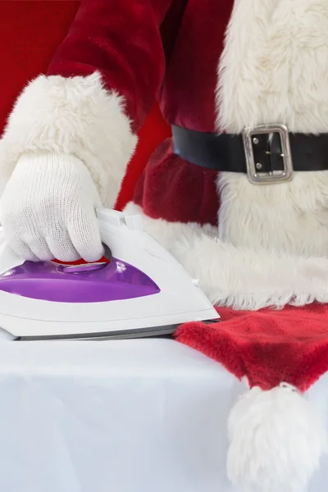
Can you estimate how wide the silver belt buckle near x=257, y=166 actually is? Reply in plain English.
Probably around 5.5 cm.
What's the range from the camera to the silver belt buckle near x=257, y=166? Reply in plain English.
I'd say 107.8 cm.
